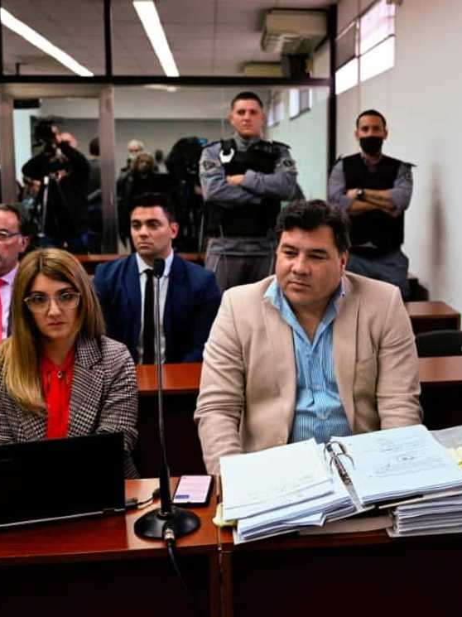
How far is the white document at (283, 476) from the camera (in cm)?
162.7
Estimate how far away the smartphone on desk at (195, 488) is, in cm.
176.4
